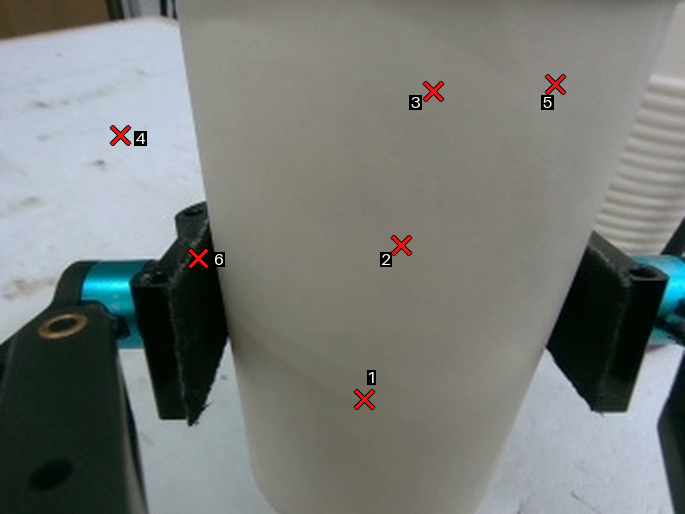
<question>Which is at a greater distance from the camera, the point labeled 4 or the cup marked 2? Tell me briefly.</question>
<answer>The more distant is the point labeled 4.</answer>
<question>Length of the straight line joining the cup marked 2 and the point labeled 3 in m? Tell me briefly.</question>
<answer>That's roughly 0.019 m.</answer>
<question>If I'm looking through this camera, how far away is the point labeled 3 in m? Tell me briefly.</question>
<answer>Maybe 0.048 m.</answer>
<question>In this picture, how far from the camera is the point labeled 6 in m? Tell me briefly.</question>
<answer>About 0.085 m.</answer>
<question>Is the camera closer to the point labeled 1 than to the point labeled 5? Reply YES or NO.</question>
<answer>NO</answer>
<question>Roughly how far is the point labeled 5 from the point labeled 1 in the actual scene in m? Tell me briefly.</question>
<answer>0.052 m or so.</answer>
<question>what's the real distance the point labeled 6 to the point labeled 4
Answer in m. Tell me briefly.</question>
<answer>roughly 0.284 m</answer>
